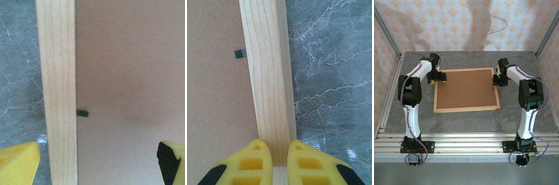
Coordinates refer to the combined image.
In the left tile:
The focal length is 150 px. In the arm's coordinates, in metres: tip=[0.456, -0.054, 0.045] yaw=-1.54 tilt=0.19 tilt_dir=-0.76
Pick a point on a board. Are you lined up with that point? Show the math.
Board: pixel (147, 69)
Going straight down, the gripper lands at: (92, 127)
Error right in the image ≈ 0.038 m
Error up in the image ≈ 0.044 m
Image right, in the arm's axes = (cos(yaw), sin(yaw)) = (cos(-1.54), sin(-1.54)) = (0.031, -1.000)
Image up, in the arm's axes = (-sin(yaw), cos(yaw)) = (1.000, 0.031)
Move = error right × image right + error up × image up = 0.038 × (0.031, -1.000) + 0.044 × (1.000, 0.031) = (0.045, -0.037) m
New position = tip + move = (0.456, -0.054) + (0.045, -0.037) = (0.501, -0.091) m
Length of the move = √(0.045² + (-0.037)²) = 0.058 m
Lined up (within 0.02 m)? 0.058 ≥ 0.02, so no
